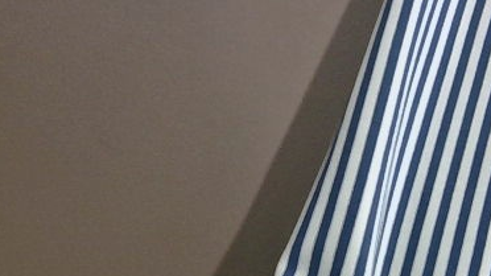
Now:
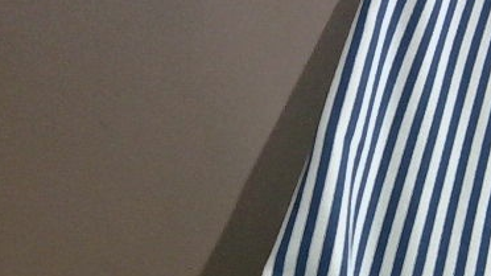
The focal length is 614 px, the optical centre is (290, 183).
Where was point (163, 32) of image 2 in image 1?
[164, 46]
